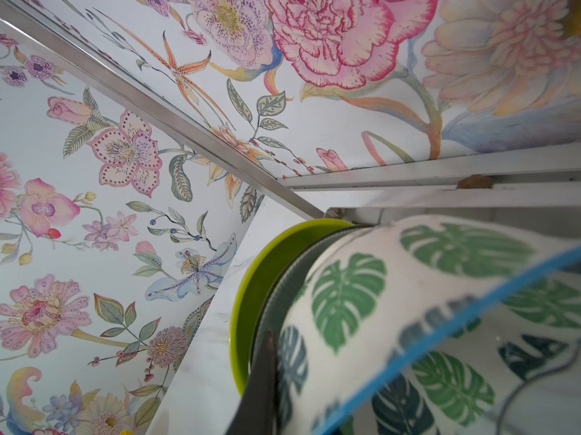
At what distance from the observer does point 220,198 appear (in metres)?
0.61

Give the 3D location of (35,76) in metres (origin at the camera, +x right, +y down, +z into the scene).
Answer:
(-0.491, -0.254, 0.435)

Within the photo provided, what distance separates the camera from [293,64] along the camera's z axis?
0.25 meters

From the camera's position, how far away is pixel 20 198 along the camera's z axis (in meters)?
0.45

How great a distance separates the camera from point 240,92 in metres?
0.35

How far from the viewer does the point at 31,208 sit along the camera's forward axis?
455mm

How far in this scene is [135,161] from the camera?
0.52 m

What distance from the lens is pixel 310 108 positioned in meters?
0.31

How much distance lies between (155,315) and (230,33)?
57.5 centimetres

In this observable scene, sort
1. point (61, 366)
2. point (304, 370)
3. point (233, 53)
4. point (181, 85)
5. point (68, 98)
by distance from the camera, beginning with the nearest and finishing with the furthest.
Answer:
point (304, 370)
point (233, 53)
point (181, 85)
point (68, 98)
point (61, 366)

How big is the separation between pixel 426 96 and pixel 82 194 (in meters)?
0.62

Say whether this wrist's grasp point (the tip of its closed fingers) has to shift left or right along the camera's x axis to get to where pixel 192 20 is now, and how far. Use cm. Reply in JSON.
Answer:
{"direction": "left", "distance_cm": 10.7}

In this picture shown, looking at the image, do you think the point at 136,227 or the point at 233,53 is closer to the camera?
the point at 233,53

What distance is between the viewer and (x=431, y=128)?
23.7 cm

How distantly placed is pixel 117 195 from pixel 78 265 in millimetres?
157

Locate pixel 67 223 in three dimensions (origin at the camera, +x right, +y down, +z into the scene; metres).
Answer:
(-0.459, 0.011, 0.483)

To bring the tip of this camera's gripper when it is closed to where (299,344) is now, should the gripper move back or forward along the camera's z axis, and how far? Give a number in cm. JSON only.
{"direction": "back", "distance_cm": 2.8}

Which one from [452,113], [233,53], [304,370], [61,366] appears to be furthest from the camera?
[61,366]

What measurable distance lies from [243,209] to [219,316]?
25.8 cm

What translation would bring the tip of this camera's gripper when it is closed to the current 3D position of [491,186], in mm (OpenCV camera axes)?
(169, -71, 110)

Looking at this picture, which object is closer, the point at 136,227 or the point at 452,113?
the point at 452,113

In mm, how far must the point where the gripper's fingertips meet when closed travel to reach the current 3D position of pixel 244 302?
33

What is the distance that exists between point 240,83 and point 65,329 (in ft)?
1.93

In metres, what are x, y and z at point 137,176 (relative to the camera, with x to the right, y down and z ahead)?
(-0.342, -0.087, 0.527)

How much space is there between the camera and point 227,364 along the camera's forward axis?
1.250 ft

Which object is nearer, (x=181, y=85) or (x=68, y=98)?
(x=181, y=85)

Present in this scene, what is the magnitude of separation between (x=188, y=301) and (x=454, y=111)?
0.62 metres
